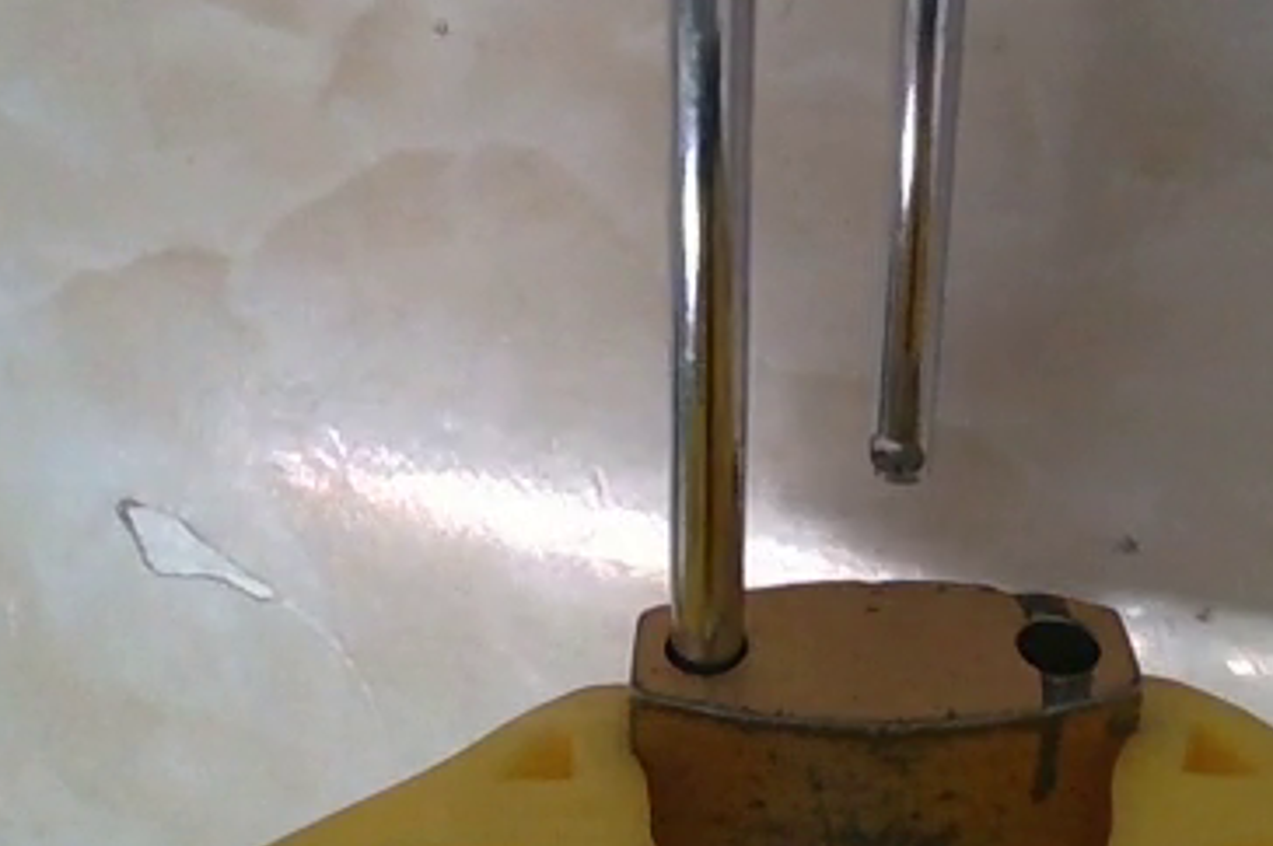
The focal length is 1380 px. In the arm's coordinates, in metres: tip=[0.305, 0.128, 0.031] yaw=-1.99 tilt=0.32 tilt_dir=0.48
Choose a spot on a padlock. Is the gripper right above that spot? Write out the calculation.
Padlock: at (886, 784)
Going straight down, the gripper lands at: (893, 616)
Error right in the image: about 0.006 m
Error up in the image: about 0.008 m (as if seen from straight overhead; perspective puts the point's pixel below the landing spot)
Image right, in the arm's axes = (cos(yaw), sin(yaw)) = (cos(-1.99), sin(-1.99)) = (-0.407, -0.913)
Image up, in the arm's axes = (-sin(yaw), cos(yaw)) = (0.913, -0.407)
Move = error right * image right + error up * image up = 0.006 * (-0.407, -0.913) + 0.008 * (0.913, -0.407) = (0.005, -0.009) m
Target = tip + move = (0.305, 0.128) + (0.005, -0.009) = (0.310, 0.119) m
Distance to move = sqrt(0.005^2 + (-0.009)^2) = 0.010 m
Lined up (within 0.02 m)? 0.010 < 0.02, so yes
